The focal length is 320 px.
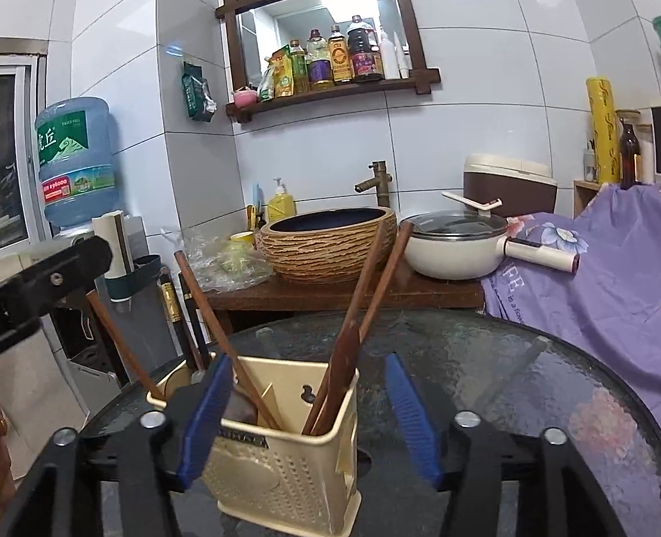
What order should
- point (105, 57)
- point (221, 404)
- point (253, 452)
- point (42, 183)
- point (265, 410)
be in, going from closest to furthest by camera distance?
1. point (221, 404)
2. point (253, 452)
3. point (265, 410)
4. point (42, 183)
5. point (105, 57)

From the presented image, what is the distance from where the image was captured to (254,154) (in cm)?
116.3

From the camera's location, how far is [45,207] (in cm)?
67.2

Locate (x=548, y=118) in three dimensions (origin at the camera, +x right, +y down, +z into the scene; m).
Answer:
(0.796, -0.538, 0.868)

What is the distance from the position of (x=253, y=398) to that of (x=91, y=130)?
92.8 centimetres

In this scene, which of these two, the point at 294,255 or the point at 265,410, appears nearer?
the point at 265,410

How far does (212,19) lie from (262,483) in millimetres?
1445

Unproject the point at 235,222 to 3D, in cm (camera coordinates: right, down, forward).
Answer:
(-35.6, -17.6, 117.3)

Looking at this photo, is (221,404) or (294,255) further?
(294,255)

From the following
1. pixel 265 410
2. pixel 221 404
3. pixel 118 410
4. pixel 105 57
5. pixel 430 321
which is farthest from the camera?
pixel 105 57

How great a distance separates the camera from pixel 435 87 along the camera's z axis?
94.4cm

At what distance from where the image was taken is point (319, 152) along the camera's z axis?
3.640 ft

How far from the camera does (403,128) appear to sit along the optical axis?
1019mm

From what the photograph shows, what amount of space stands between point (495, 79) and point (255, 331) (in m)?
1.109

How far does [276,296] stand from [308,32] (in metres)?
0.975

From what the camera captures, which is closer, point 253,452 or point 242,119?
point 253,452

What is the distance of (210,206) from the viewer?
3.332 feet

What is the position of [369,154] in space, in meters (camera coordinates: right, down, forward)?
(0.139, -0.399, 1.074)

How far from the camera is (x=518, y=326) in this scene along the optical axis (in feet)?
1.638

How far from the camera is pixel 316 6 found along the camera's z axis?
918 millimetres

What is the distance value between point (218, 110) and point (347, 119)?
18.88 inches

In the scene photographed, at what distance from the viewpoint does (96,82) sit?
76.7 centimetres

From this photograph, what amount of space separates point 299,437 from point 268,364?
8.7 cm
